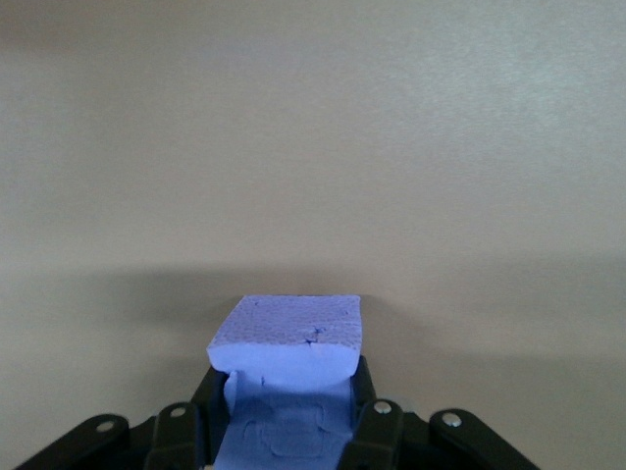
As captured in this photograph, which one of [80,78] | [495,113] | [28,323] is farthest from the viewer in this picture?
[28,323]

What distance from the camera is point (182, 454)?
89 mm

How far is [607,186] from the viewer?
18.2cm

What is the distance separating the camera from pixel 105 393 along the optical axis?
8.92 inches

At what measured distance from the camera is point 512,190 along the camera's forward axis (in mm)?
187

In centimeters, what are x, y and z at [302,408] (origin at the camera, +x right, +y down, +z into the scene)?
(-0.4, 6.2, 13.5)

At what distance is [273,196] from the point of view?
20.1 cm

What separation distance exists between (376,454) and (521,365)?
147 millimetres

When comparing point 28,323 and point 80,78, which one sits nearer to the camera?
point 80,78

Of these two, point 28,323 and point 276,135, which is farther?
point 28,323

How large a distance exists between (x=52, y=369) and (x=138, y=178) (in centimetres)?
13.1

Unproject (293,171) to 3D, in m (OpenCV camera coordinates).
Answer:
(-0.010, -0.033, 0.198)

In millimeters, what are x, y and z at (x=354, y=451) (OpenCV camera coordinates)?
(10, 51, 88)

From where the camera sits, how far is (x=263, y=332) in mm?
145

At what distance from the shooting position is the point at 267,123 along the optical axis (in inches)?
7.75

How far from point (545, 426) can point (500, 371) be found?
39 mm

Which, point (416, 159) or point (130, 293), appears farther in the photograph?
point (130, 293)

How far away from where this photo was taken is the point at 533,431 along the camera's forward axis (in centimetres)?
20.1

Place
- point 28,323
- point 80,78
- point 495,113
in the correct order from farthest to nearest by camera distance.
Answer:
1. point 28,323
2. point 80,78
3. point 495,113

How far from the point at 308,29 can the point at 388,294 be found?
0.141 meters

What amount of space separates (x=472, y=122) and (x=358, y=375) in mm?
133

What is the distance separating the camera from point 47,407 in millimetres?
232

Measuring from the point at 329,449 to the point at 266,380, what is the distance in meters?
0.033
